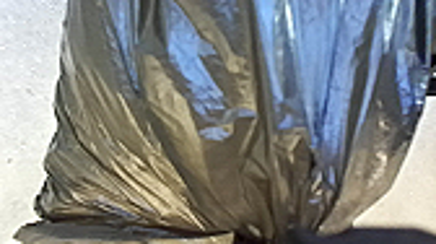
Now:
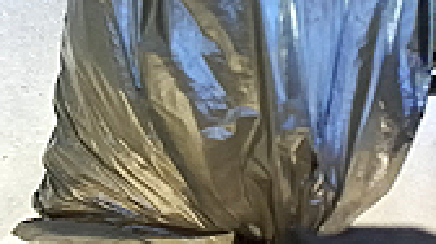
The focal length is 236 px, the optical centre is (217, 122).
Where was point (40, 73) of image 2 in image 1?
[44, 76]
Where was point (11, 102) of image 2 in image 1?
[17, 105]
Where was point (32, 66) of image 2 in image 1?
[37, 69]
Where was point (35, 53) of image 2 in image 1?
[40, 57]
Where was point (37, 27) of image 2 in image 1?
[42, 31]
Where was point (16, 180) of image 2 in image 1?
[22, 182]
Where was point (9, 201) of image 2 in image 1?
[14, 203]
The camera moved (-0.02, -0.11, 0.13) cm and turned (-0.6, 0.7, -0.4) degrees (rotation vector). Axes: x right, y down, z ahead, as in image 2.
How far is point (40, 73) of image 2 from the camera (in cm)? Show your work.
Same point in image 1: (44, 76)
Lens distortion: small
Corrected for the turn = (44, 76) rotated by (0.6, -0.7, 0.4) degrees = (39, 72)
Shift in x = 39 - 40 = -1 px, too small to triangulate
Estimated depth ≈ 43.1 cm
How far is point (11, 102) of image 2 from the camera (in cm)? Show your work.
Same point in image 1: (17, 105)
Lens distortion: small
Corrected for the turn = (17, 105) rotated by (0.6, -0.7, 0.4) degrees = (12, 101)
Shift in x = 12 - 11 = 1 px, too small to triangulate
Estimated depth ≈ 42.8 cm
